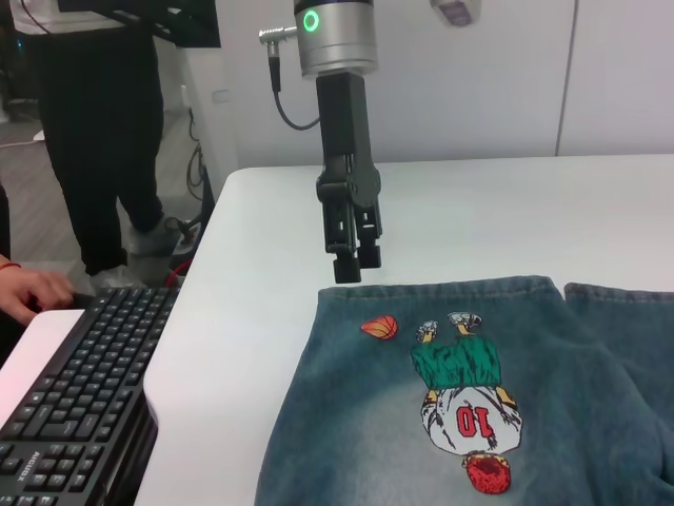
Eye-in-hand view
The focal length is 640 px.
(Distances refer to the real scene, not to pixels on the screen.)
(1) how far the point at column 248, row 124 from the point at column 324, row 451
Solution: 47.8 cm
(2) Report the depth value at the point at column 71, row 267.
Solution: 168.5 cm
(3) What distance is there between the point at column 439, row 383 and the point at column 296, row 421?
Solution: 9.5 cm
